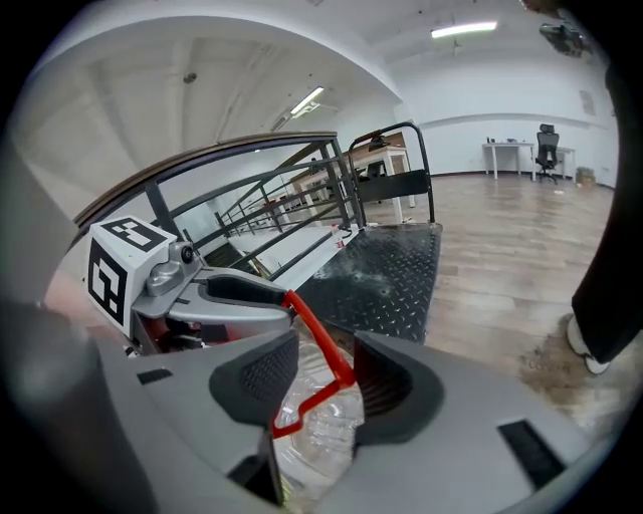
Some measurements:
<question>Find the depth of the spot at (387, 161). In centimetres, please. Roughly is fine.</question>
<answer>112 centimetres</answer>
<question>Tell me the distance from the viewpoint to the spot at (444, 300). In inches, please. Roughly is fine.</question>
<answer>23 inches</answer>
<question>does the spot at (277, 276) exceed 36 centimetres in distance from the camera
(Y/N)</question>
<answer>Y</answer>
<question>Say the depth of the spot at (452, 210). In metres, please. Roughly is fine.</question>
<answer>1.35 metres</answer>
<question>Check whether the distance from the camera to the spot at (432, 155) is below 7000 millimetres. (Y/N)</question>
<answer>Y</answer>
